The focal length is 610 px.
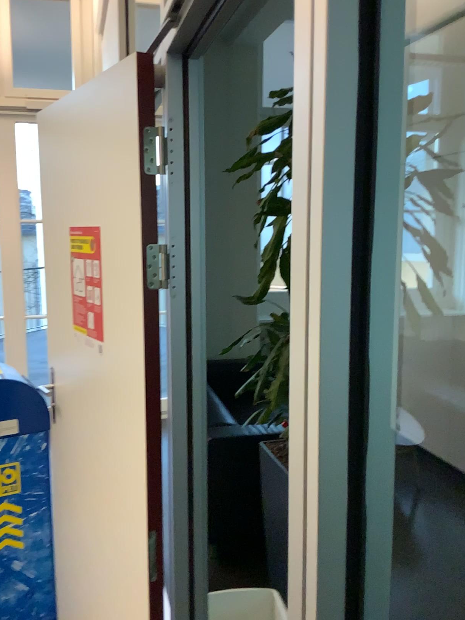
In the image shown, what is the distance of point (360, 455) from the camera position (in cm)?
66

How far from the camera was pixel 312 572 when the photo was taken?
65 centimetres

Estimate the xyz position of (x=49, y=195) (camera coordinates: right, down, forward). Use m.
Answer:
(-0.66, -0.42, 2.19)

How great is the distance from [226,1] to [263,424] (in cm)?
190

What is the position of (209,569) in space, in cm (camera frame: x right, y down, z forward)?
(-12, 131, 307)

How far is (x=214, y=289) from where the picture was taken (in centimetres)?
481

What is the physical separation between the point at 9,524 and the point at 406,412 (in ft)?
6.97

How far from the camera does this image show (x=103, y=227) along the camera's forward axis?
175 centimetres

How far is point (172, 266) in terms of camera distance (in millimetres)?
1603

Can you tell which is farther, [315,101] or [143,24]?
[143,24]

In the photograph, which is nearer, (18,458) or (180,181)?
(180,181)

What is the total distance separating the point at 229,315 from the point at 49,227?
2684mm

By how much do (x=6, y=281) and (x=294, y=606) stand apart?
4.61 metres

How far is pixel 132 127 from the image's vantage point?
1597 mm

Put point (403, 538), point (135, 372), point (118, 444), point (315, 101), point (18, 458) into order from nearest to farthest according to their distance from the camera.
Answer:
point (315, 101)
point (135, 372)
point (118, 444)
point (18, 458)
point (403, 538)

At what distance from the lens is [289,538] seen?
699 millimetres

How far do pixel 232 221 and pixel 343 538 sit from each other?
4255 millimetres

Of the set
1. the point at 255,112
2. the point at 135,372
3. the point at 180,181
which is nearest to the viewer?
the point at 180,181

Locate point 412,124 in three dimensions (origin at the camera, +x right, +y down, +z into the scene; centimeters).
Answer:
(72, -74, 241)

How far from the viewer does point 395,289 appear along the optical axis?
0.65 metres

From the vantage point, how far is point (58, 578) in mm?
2451

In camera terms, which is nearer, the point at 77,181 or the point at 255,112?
the point at 77,181

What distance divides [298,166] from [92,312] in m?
1.28
